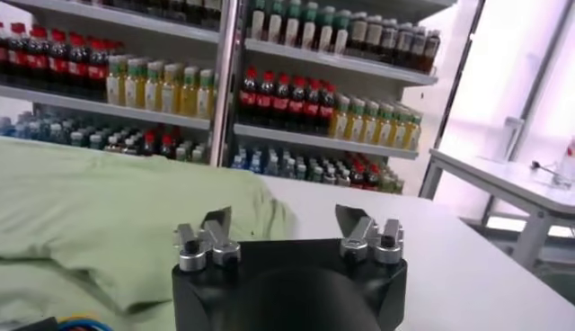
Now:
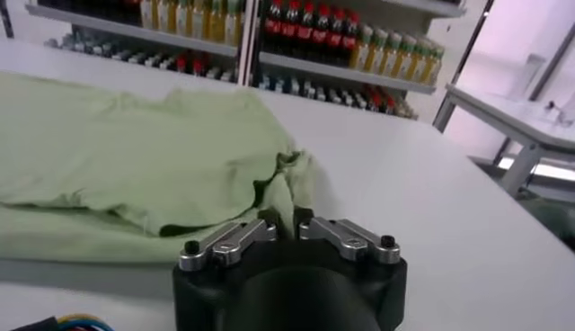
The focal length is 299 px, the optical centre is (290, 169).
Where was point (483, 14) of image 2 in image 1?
[455, 82]
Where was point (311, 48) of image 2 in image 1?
[288, 118]
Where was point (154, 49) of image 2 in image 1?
[120, 125]
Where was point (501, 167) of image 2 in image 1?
[490, 227]
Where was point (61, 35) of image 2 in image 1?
[17, 113]
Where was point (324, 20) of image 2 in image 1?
[300, 90]
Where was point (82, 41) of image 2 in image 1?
[40, 119]
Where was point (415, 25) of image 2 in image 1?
[388, 93]
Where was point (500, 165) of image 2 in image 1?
[489, 224]
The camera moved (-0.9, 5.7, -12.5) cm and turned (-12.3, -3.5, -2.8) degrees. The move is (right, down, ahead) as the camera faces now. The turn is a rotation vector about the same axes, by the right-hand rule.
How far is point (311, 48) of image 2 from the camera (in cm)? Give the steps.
In image 1: (288, 118)
Lens distortion: small
With the camera's turn undone = (288, 118) rotated by (12.3, 3.5, 2.8) degrees = (311, 49)
Disparity in y = 49 - 48 = 1 px, too small to triangulate
Depth ≈ 140.2 cm
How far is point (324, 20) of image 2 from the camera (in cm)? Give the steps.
In image 1: (300, 90)
Lens distortion: small
With the camera's turn undone = (300, 90) rotated by (12.3, 3.5, 2.8) degrees = (326, 17)
Disparity in y = 17 - 20 = -3 px, too small to triangulate
Depth ≈ 134.6 cm
